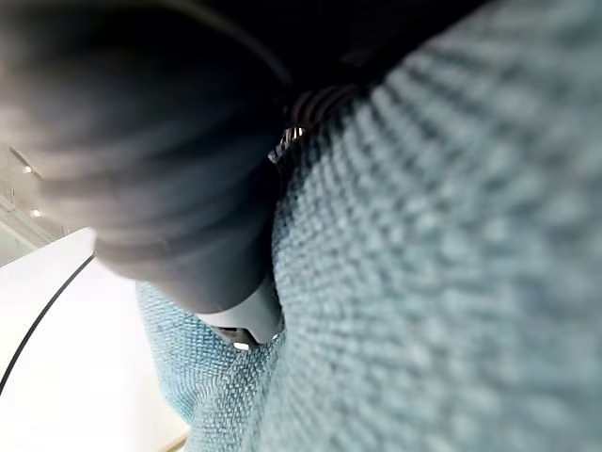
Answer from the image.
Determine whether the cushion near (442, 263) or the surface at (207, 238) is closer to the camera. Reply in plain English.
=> Weighing the cushion near (442, 263) against the surface at (207, 238) for camera distance, the nearer is the cushion near (442, 263).
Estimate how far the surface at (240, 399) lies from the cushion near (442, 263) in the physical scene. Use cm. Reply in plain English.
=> The actual distance between the cushion near (442, 263) and the surface at (240, 399) is close to 8.2 centimeters.
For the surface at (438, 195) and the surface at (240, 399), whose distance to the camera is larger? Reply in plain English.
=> Of the surface at (438, 195) and the surface at (240, 399), the one with the larger depth is the surface at (240, 399).
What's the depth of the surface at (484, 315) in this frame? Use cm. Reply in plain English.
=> The z-distance from the camera to the surface at (484, 315) is 3.8 centimeters.
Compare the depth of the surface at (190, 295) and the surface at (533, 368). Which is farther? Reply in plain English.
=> Of the surface at (190, 295) and the surface at (533, 368), the one with the larger depth is the surface at (190, 295).
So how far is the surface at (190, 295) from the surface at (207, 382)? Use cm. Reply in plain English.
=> The Euclidean distance from the surface at (190, 295) to the surface at (207, 382) measures 5.0 centimeters.
